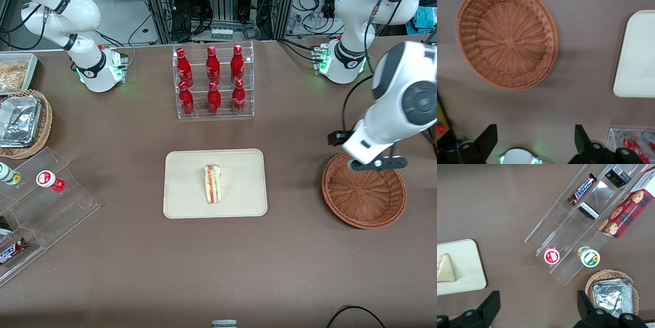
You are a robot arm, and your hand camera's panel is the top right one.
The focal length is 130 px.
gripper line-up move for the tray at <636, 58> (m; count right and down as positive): (0.297, -0.091)
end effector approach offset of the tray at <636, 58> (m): 0.268
